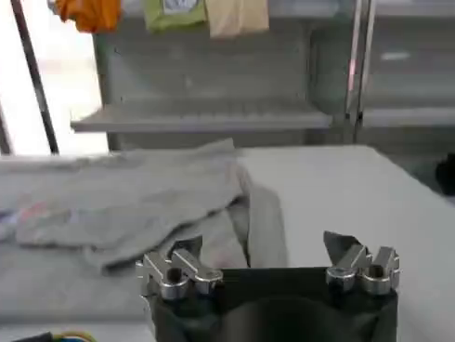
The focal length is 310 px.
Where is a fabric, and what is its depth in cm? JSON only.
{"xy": [88, 16], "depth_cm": 91.2}
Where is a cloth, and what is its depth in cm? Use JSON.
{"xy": [237, 17], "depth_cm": 95.3}
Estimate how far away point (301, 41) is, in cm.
134.2
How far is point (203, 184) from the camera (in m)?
0.419
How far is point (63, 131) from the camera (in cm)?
161.9
